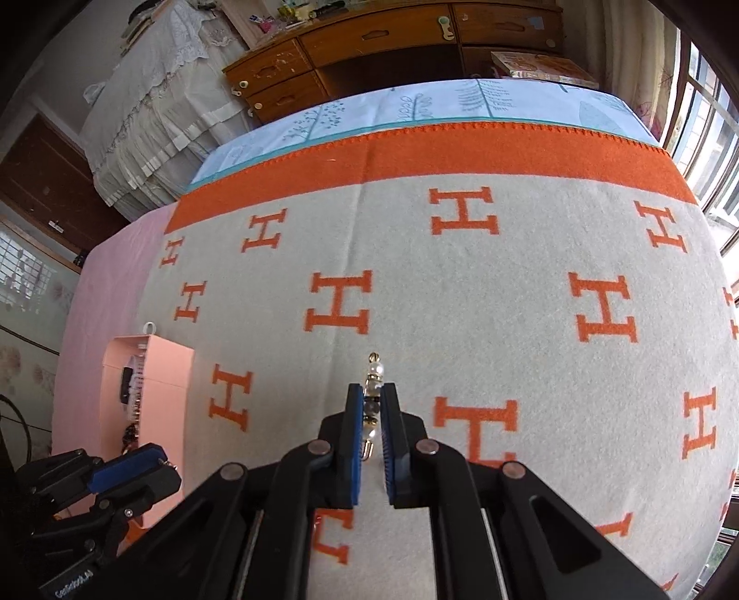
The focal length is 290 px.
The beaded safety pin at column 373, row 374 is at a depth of 5.1 in.
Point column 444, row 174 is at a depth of 7.7 in.
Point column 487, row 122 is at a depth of 8.0 in.
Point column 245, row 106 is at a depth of 34.7 in.
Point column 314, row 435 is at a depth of 6.3 in.
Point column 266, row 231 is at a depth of 9.3 in.
